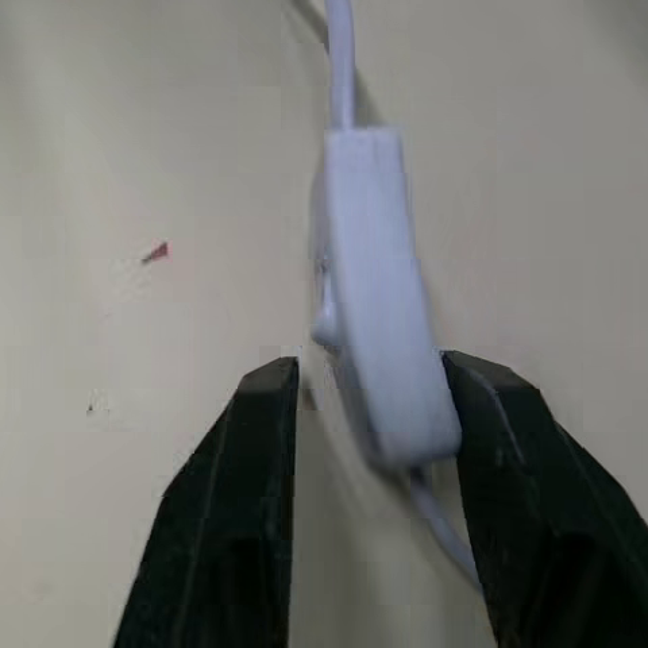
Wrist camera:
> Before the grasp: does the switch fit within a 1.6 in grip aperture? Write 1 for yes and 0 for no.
1
